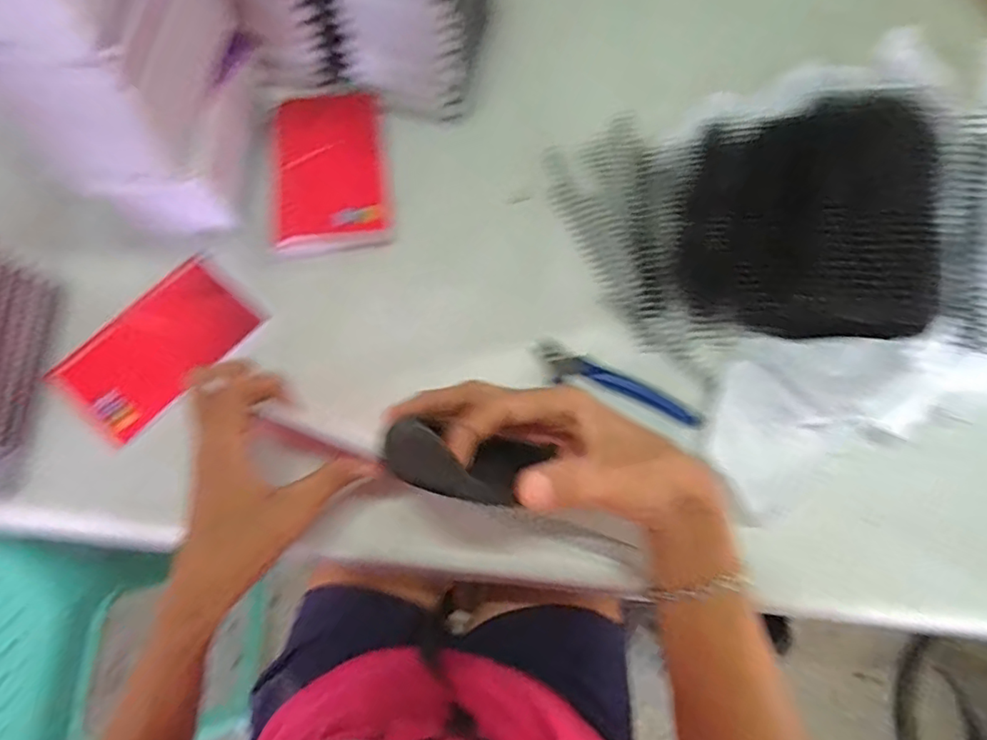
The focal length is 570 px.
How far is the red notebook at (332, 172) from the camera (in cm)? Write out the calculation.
Edges: (331, 94), (331, 250)
Real size ≈ 12.3 cm
Size in the image = 250 - 94 = 156 px
Distance = focal length · real size / size in the image = 570 · 12.3 / 156 = 44.9 cm
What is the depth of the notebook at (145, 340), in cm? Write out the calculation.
Edges: (81, 412), (233, 281)
Real size ≈ 14.4 cm
Size in the image = √((233 - 81)² + (412 - 281)²) = 201 px
Distance = focal length · real size / size in the image = 570 · 14.4 / 201 = 40.8 cm
